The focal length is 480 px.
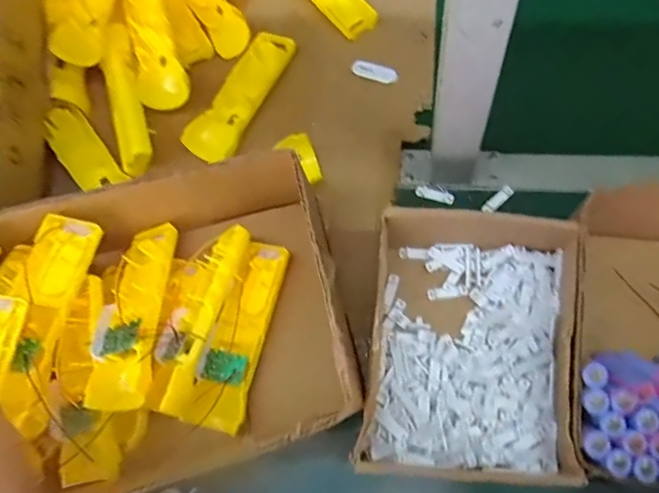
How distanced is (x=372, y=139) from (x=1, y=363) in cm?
36.8

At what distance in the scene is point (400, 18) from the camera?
20.76 inches

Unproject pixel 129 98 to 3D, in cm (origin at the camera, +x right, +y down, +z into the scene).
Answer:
(-18.8, -14.0, 51.1)

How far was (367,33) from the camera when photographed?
0.54 m

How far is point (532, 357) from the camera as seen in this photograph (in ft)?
1.24

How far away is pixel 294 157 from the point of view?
390mm

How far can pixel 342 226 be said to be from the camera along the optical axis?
1.543ft

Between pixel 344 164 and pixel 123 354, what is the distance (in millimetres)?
269

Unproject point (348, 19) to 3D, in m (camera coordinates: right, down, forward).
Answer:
(0.025, -0.248, 0.559)

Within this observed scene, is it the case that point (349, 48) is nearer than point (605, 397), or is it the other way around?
point (605, 397)

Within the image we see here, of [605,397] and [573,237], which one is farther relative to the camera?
[573,237]

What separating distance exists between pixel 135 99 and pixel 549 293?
431mm

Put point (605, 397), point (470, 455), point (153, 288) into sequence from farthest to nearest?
point (153, 288)
point (470, 455)
point (605, 397)

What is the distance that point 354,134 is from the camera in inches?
20.35

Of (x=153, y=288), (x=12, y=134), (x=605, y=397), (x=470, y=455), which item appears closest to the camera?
(x=605, y=397)

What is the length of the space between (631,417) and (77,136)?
56.3 cm

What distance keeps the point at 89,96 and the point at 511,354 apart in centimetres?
50.2

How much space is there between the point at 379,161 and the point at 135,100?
0.791ft

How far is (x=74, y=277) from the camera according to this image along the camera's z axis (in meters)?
0.41

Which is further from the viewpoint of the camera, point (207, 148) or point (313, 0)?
point (313, 0)

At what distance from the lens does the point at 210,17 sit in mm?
576

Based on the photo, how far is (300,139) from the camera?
48.2 cm

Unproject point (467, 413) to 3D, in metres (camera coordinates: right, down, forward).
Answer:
(0.114, 0.137, 0.369)
